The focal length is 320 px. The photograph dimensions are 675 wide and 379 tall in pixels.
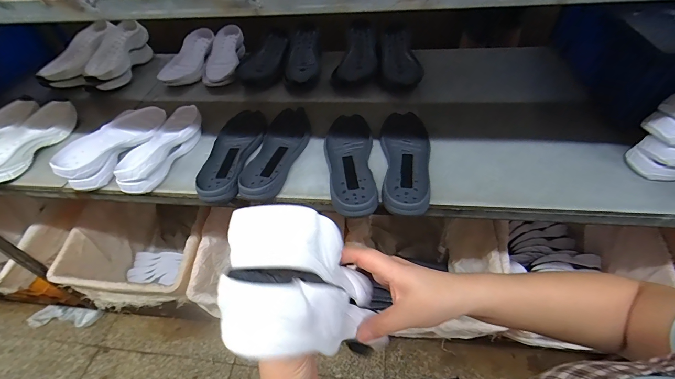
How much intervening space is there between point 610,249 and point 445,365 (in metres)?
0.74

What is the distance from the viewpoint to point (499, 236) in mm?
1032

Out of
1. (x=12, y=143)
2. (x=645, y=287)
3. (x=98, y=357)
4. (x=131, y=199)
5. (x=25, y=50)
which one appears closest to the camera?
(x=645, y=287)

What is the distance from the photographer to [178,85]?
37.90 inches

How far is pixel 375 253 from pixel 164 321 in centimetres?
145.3

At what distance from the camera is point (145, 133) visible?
784 millimetres

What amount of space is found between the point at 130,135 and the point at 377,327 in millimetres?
771

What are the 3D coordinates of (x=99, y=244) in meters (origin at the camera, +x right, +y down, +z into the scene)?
(-0.916, 0.213, 1.222)

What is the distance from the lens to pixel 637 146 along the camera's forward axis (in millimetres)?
614

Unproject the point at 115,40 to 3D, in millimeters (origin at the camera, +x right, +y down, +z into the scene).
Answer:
(-716, -482, 1023)

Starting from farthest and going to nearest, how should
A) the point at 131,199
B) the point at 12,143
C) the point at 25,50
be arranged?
1. the point at 25,50
2. the point at 12,143
3. the point at 131,199

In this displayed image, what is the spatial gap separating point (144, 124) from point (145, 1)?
479 mm

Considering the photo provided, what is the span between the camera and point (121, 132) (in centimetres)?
77.5

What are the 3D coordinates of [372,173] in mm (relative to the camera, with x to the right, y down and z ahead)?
(72, -33, 657)

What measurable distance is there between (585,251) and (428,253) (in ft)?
1.82

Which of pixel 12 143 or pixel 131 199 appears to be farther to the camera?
pixel 12 143

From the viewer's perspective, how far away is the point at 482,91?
2.813 feet

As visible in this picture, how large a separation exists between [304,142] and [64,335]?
1.55 m

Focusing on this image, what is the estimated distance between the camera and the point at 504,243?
1039mm

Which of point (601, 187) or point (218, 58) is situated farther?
point (218, 58)

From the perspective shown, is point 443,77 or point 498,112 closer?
point 498,112

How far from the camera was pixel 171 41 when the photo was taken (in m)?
1.08

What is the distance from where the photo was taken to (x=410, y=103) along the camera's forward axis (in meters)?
0.85
